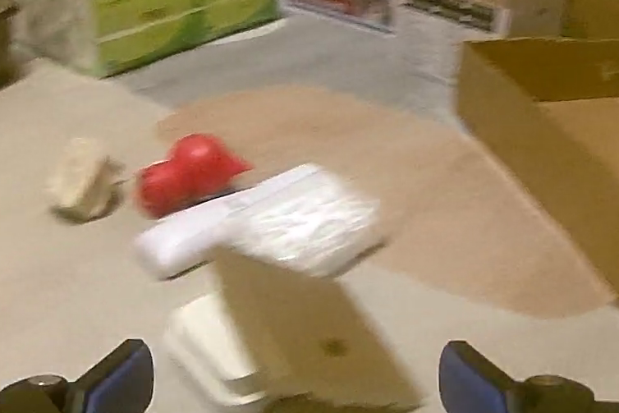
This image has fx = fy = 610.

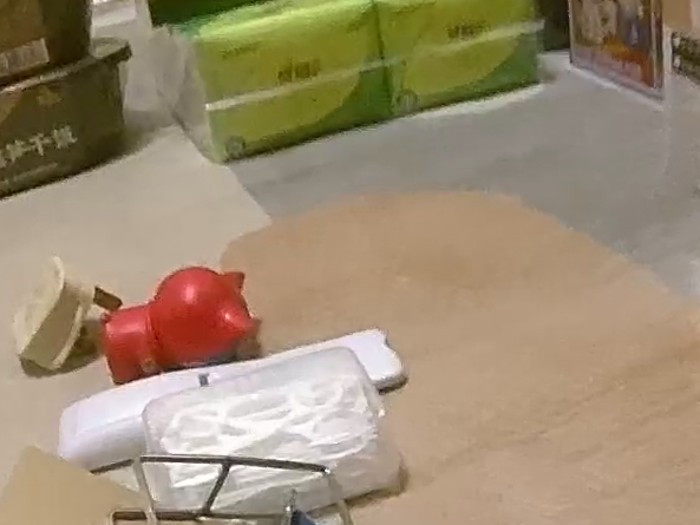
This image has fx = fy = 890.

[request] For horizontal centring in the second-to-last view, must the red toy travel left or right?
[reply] Right.
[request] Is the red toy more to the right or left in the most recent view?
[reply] Left.
